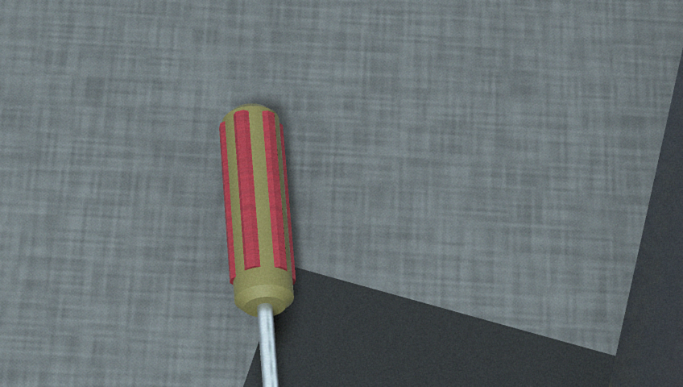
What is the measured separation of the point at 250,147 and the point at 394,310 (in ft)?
0.247

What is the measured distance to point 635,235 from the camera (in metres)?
0.919

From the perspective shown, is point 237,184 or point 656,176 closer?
point 656,176

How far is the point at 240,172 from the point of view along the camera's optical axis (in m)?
0.899

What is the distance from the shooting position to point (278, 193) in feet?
2.942

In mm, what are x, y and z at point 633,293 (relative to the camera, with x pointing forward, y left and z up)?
(533, -60, -21)

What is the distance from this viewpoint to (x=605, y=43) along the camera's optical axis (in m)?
0.962

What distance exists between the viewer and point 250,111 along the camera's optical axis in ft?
2.992

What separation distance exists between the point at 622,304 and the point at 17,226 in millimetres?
213

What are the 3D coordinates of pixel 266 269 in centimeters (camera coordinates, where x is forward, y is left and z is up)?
(87.9, 2.5, -2.6)

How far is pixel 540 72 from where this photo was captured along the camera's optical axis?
0.953 metres

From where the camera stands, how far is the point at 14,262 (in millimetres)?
900

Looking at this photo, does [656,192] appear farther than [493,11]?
No

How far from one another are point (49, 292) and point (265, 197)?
0.081 meters

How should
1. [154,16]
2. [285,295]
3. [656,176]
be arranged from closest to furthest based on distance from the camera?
1. [656,176]
2. [285,295]
3. [154,16]

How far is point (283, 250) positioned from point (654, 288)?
38.1 cm

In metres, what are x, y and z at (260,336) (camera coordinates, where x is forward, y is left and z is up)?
(0.875, 0.027, -0.048)

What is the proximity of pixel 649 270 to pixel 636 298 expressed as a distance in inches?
0.53

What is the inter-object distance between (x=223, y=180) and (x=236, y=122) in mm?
21

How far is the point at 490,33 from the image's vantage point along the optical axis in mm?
961

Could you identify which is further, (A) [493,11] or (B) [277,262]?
(A) [493,11]

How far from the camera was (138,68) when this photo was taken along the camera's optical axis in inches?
37.20

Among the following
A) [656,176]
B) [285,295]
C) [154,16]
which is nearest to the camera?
[656,176]
